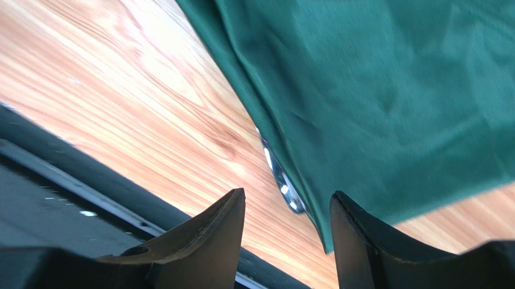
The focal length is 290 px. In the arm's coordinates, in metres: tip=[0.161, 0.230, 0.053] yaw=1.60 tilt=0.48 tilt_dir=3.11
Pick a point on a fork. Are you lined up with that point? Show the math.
Fork: pixel (278, 178)
Going straight down, the gripper lands at: (284, 165)
Offset right in the image ≈ -0.004 m
Offset up in the image ≈ -0.010 m
Image right, in the arm's axes = (cos(yaw), sin(yaw)) = (cos(1.60), sin(1.60)) = (-0.029, 1.000)
Image up, in the arm's axes = (-sin(yaw), cos(yaw)) = (-1.000, -0.029)
Move = offset right × image right + offset up × image up = -0.004 × (-0.029, 1.000) + (-0.010) × (-1.000, -0.029) = (0.010, -0.004) m
New position = tip + move = (0.161, 0.230) + (0.010, -0.004) = (0.171, 0.226) m
Length of the move = √(0.010² + (-0.004)²) = 0.011 m
Lined up (within 0.02 m)? 0.011 < 0.02, so yes
